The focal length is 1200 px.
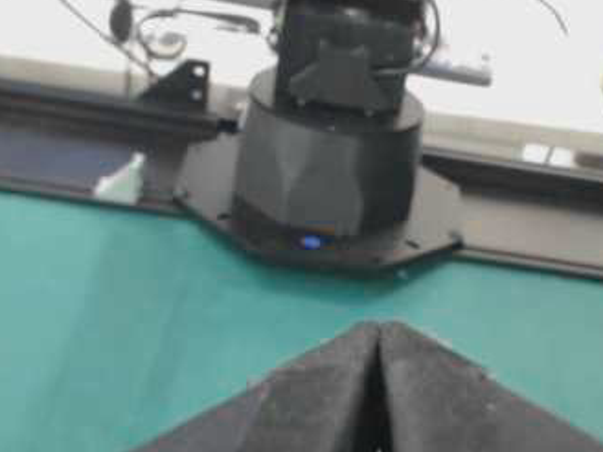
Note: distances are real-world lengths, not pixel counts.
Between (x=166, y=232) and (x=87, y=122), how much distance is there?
17.6 cm

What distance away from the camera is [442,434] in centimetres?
10.7

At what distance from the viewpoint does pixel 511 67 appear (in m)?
1.334

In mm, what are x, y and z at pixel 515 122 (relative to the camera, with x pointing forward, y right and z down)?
(1182, 212, -103)

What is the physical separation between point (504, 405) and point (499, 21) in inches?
55.38

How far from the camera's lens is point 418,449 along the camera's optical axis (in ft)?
0.342

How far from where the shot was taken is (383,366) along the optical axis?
0.140 meters

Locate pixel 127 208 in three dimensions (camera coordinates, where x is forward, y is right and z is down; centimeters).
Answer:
(81.5, -11.6, -1.1)

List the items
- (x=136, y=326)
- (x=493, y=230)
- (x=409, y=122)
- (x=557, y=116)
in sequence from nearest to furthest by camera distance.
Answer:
(x=136, y=326) < (x=409, y=122) < (x=493, y=230) < (x=557, y=116)

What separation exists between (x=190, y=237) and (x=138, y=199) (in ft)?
0.179

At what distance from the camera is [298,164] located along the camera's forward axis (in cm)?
75.3

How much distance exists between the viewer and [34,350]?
2.155ft

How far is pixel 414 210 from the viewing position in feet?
2.694

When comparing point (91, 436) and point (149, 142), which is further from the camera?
point (149, 142)

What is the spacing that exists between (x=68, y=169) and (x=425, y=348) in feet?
2.432

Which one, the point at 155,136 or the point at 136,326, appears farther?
the point at 155,136

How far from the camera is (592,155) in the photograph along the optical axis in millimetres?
1238

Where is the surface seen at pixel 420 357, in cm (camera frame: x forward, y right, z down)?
(13.5, 1.4, 1.5)

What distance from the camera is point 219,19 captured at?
1.190m

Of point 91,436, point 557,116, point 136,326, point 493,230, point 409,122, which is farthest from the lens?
point 557,116

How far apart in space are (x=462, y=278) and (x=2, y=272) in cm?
29.6

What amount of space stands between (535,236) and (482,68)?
0.472m

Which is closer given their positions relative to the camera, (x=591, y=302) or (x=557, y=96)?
(x=591, y=302)
